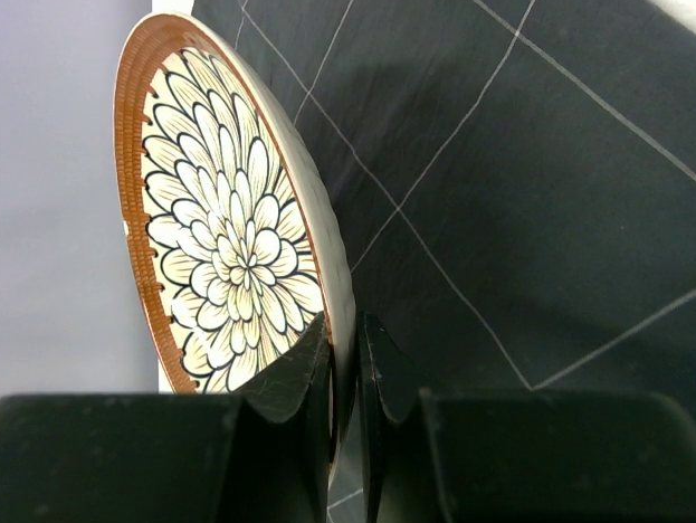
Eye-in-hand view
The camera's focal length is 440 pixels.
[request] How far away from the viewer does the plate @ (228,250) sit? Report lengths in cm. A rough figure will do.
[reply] 22
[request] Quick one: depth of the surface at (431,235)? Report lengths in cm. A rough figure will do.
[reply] 19
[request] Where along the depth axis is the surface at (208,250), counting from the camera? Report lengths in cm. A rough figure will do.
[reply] 24
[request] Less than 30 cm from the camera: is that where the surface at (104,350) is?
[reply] No
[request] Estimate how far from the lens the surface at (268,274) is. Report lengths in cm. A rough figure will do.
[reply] 19
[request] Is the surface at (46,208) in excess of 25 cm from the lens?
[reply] Yes
